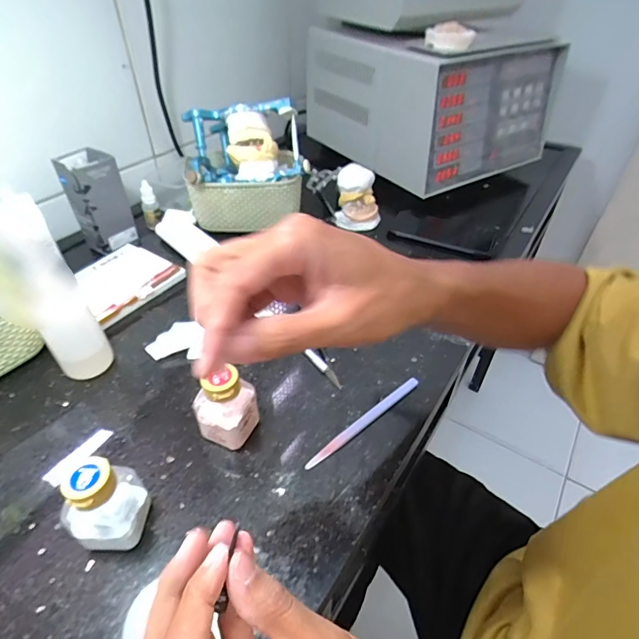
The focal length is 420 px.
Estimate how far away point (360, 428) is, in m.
0.383
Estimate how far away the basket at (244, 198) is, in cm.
60.7
